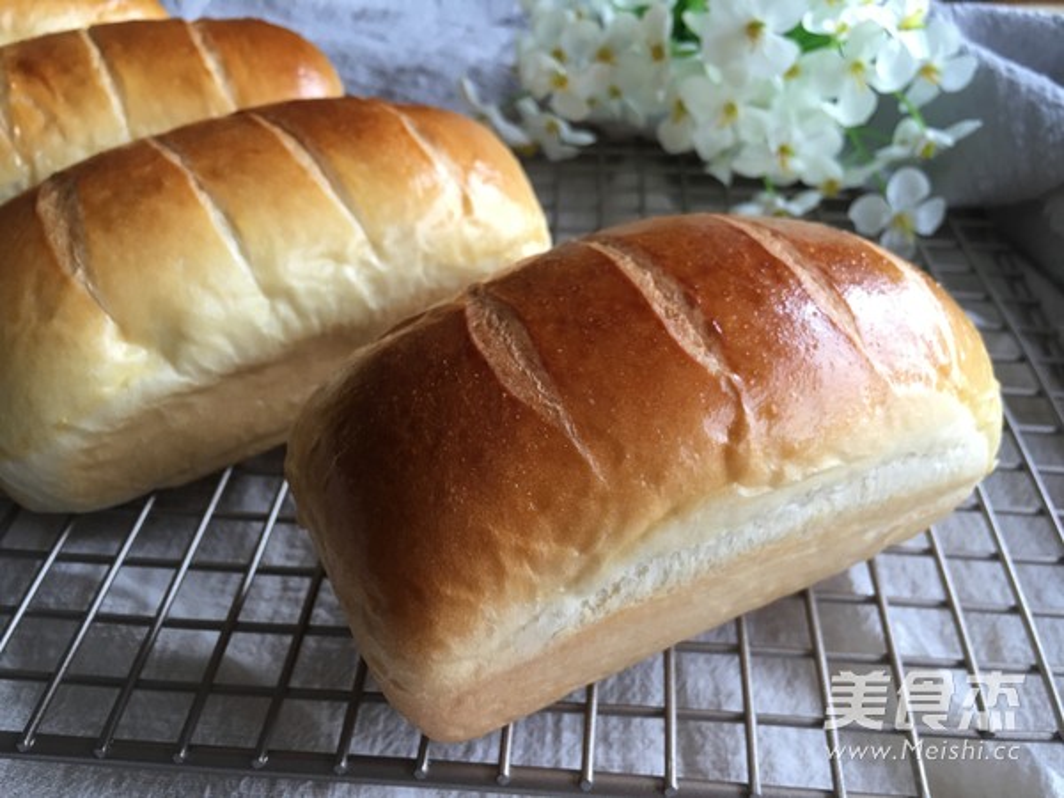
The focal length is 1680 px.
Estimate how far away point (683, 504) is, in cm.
35.4
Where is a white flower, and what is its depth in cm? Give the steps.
Location: (924, 139)
Edge pixels: (876, 153), (981, 125)
Size in pixels = sqrt((981 - 876)^2 + (153 - 125)^2) = 109 px
Real size ≈ 3.2 cm
Depth = focal length * real size / size in pixels = 1680 * 3.2 / 109 = 49.3 cm
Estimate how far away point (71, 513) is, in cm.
42.4
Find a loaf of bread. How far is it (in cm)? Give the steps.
Location: (628, 454)
Edge pixels: (325, 566), (974, 332)
Size in pixels = sqrt((974 - 325)^2 + (566 - 332)^2) = 690 px
Real size ≈ 14.9 cm
Depth = focal length * real size / size in pixels = 1680 * 14.9 / 690 = 36.3 cm
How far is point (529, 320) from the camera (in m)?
0.368
